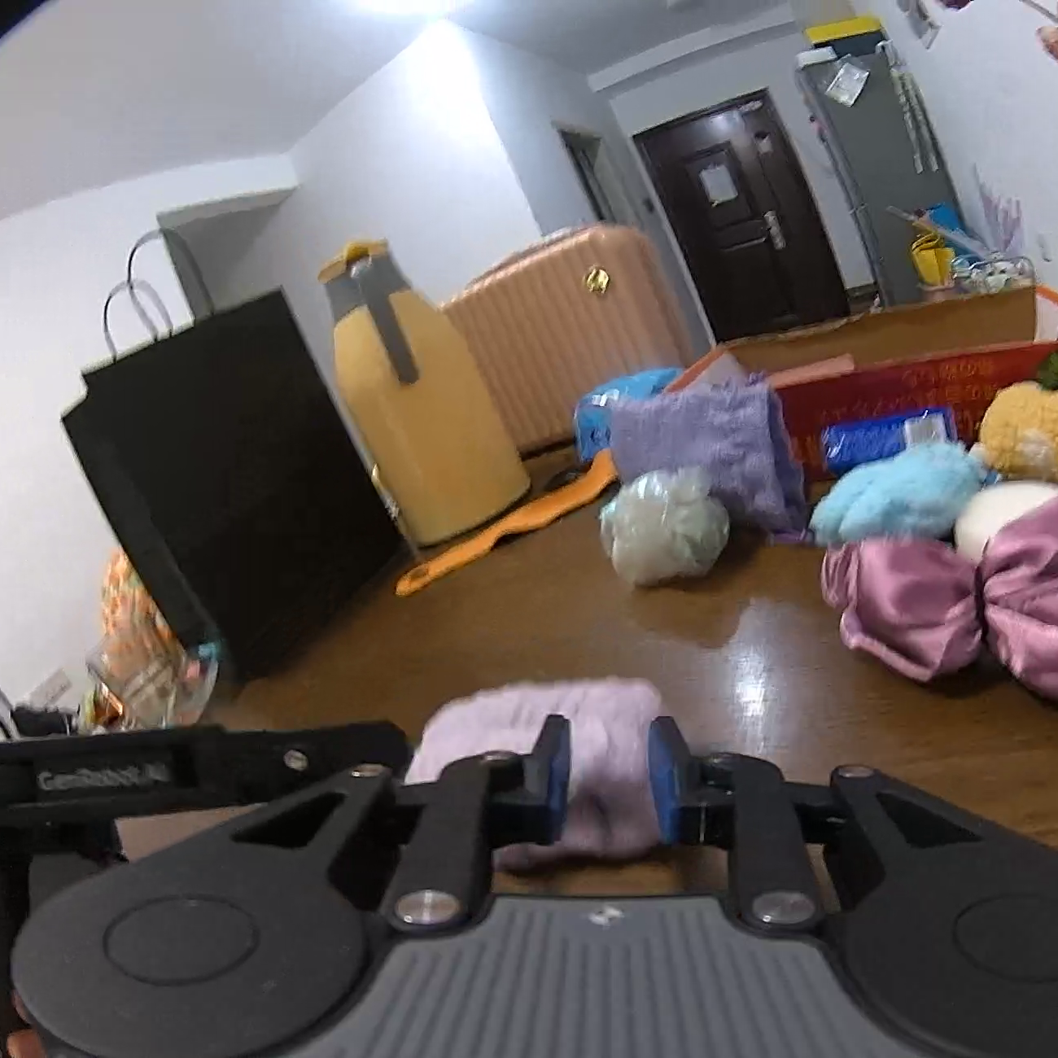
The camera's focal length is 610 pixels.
**Question:** Imagine the robot picked up the purple pouch near x=705, y=444 and placed it at the yellow jug near x=420, y=408. Would it have moved the object closer to the camera or farther from the camera?
**Answer:** Farther

**Question:** The yellow jug near x=420, y=408 is where the pink satin bow near x=990, y=599 has to end up. Which way does it move, left or right?
**Answer:** Left

**Question:** In comparison to the yellow jug near x=420, y=408, how is the blue plush near x=892, y=493 placed relative to the camera: farther or closer?
**Answer:** Closer

**Question:** Horizontal direction for moving the purple pouch near x=705, y=444 to the blue plush near x=892, y=493? (left/right)
**Answer:** Right

